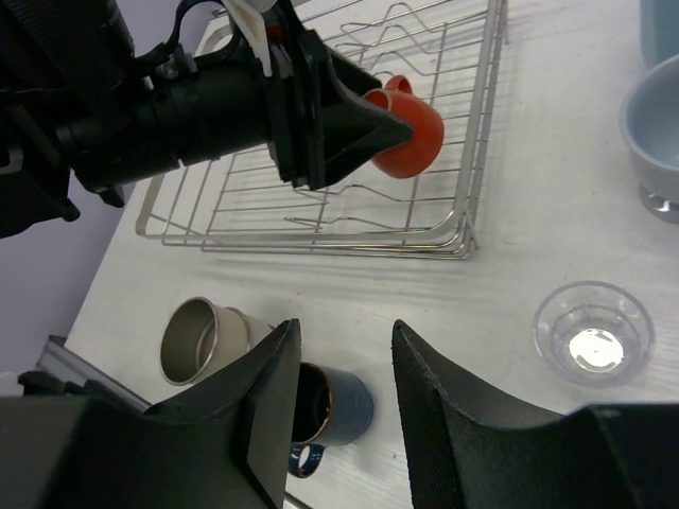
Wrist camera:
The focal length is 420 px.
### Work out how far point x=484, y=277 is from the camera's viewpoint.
approx. 35.9 cm

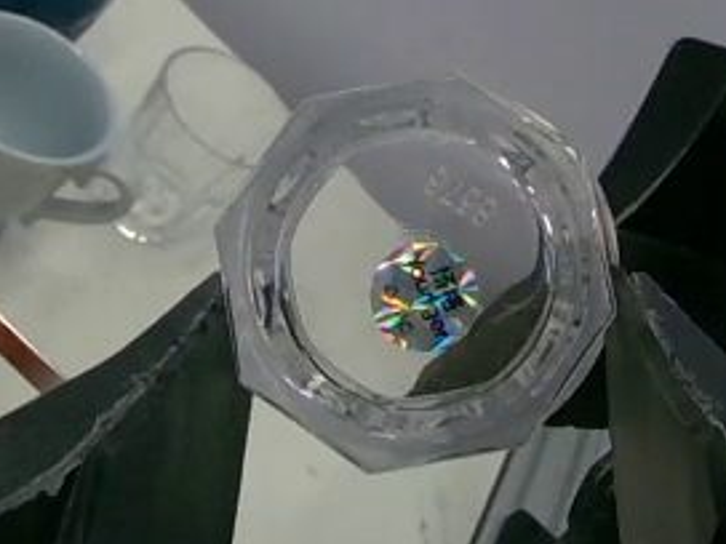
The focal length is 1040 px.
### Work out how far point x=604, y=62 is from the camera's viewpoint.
approx. 71.5 cm

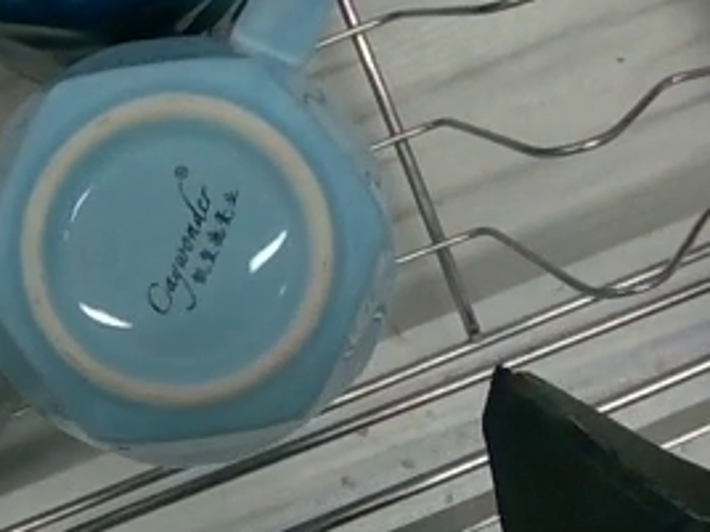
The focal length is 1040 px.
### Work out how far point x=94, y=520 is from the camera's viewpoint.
approx. 28.7 cm

